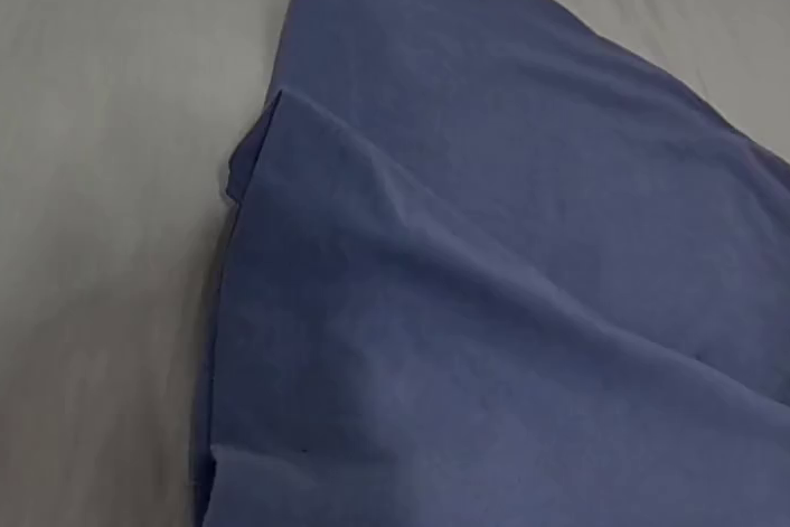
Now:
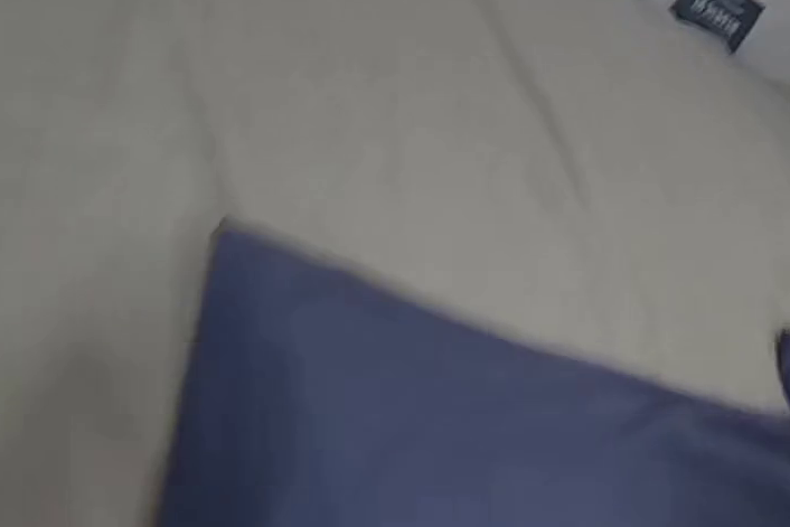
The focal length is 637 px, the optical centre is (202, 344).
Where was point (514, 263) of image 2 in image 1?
[595, 6]
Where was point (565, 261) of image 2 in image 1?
[639, 23]
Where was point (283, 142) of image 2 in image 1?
out of view
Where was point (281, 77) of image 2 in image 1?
out of view
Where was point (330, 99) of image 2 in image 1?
out of view
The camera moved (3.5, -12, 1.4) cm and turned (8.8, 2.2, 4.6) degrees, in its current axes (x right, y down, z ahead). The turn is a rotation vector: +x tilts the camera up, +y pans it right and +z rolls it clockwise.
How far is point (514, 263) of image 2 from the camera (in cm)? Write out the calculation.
In image 1: (595, 6)
Lens distortion: too large to triangulate
Depth by eye ≈ 30.4 cm
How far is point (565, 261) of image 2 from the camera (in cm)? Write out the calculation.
In image 1: (639, 23)
Lens distortion: too large to triangulate
Depth by eye ≈ 31.7 cm
